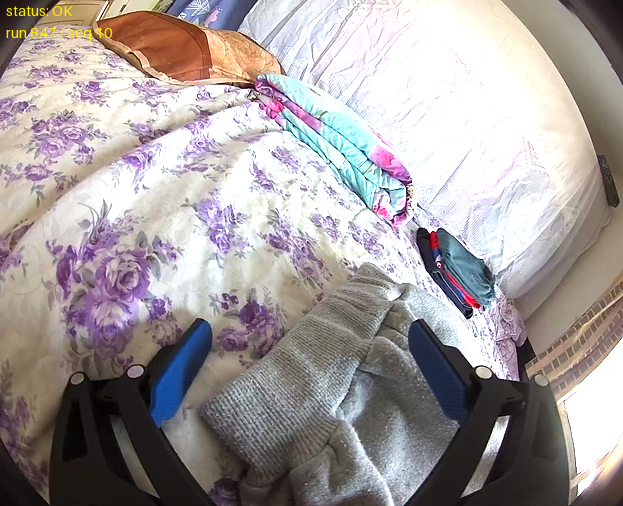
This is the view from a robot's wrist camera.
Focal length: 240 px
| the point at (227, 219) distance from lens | 6.3 in |
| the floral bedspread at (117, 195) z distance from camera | 3.8 in |
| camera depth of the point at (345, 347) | 4.3 in |
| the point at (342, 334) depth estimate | 4.6 in |
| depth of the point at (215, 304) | 4.5 in |
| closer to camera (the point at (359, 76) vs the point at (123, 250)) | the point at (123, 250) |
